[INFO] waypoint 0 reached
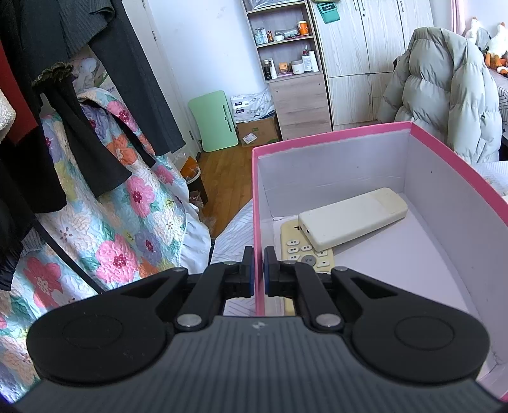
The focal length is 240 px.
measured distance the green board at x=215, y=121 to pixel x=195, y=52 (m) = 0.71
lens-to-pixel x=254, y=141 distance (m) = 2.17
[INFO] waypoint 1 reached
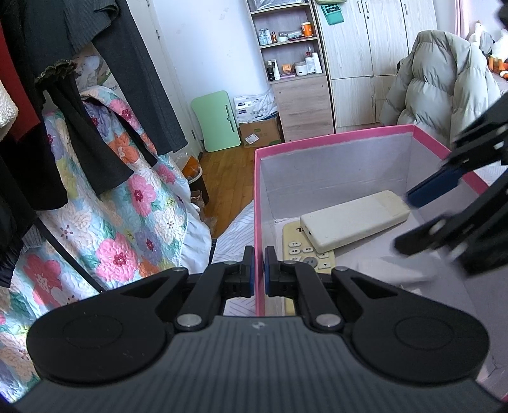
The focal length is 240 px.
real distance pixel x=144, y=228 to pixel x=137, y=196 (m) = 0.13
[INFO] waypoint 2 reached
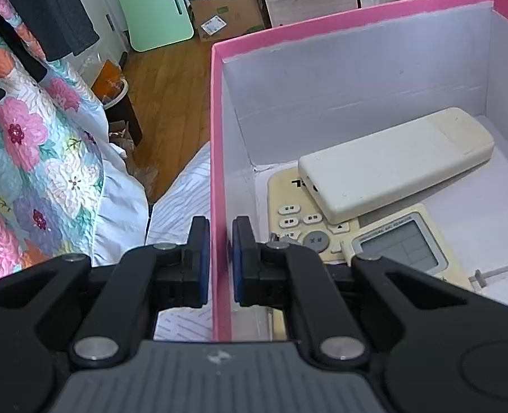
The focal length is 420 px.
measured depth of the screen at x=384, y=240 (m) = 0.22
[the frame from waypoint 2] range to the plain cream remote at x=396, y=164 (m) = 0.26
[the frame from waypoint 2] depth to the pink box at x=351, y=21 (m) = 0.24
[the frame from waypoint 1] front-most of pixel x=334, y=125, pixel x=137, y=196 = pixel x=137, y=196
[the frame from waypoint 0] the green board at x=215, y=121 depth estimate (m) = 2.23
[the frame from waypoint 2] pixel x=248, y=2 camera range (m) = 1.90
